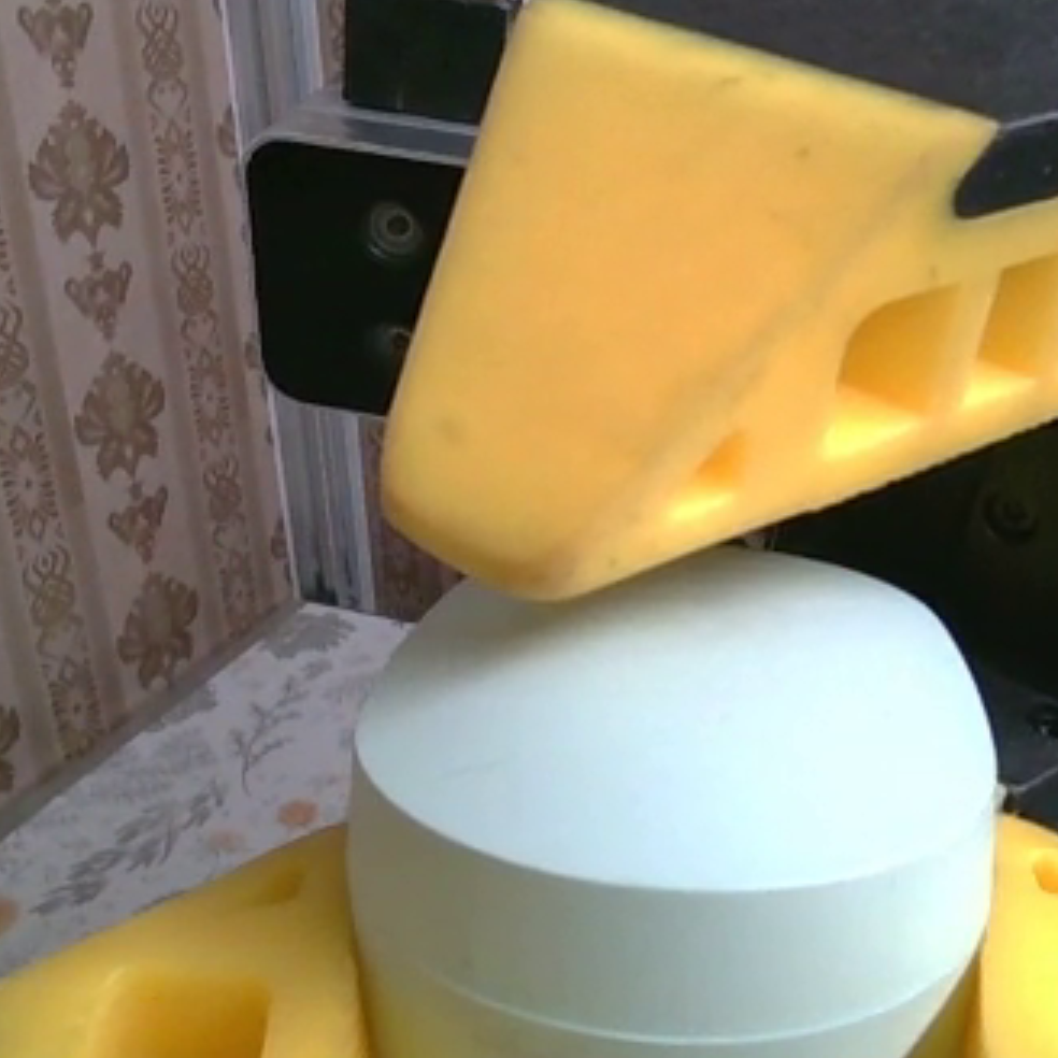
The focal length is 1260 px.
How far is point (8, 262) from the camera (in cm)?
61.9
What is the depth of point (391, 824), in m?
0.067
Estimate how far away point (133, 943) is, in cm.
7.0
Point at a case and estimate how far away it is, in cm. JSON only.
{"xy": [678, 856], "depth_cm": 6.2}
